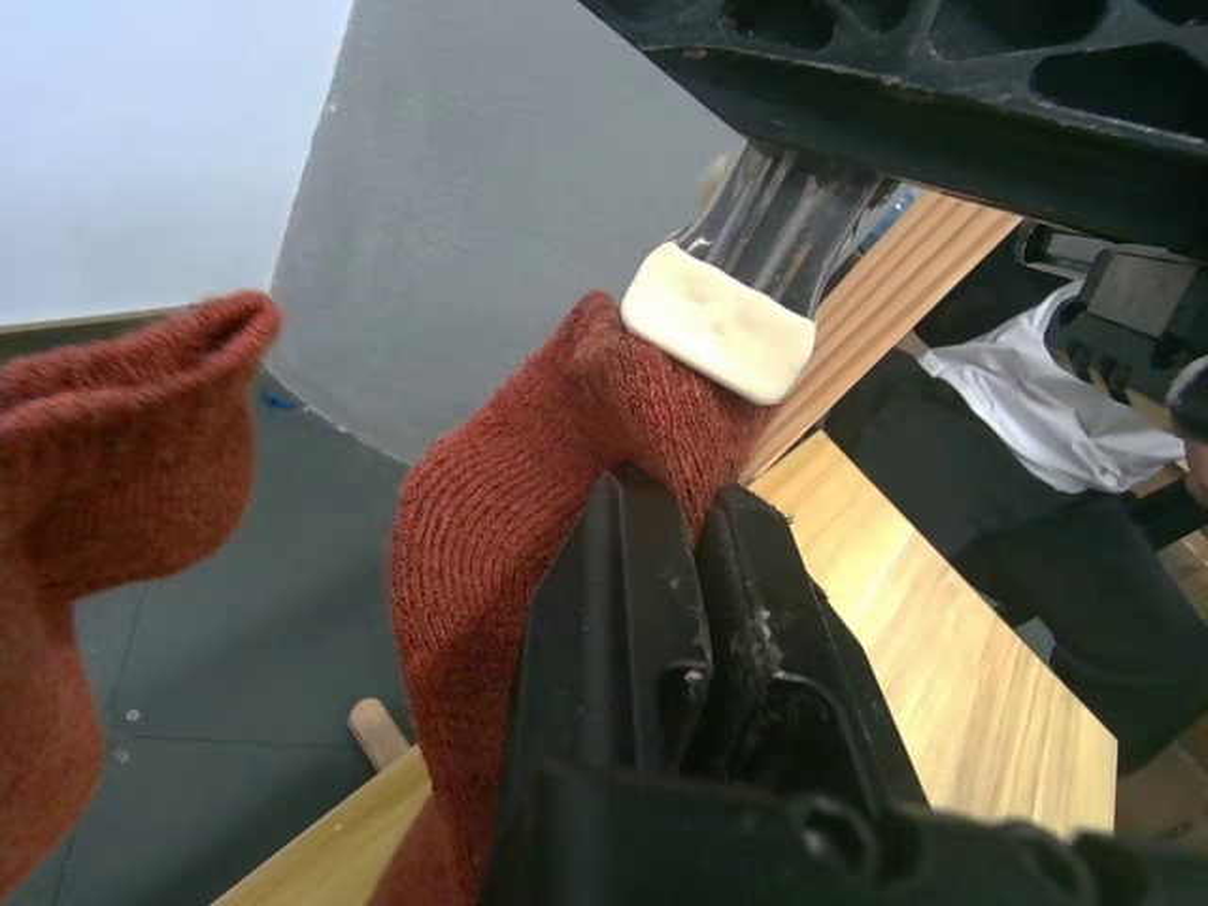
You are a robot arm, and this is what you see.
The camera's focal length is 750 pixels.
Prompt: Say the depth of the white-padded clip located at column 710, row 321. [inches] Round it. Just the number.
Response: 3

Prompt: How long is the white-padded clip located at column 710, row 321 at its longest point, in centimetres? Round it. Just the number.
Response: 2

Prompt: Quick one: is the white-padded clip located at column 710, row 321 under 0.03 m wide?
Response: yes

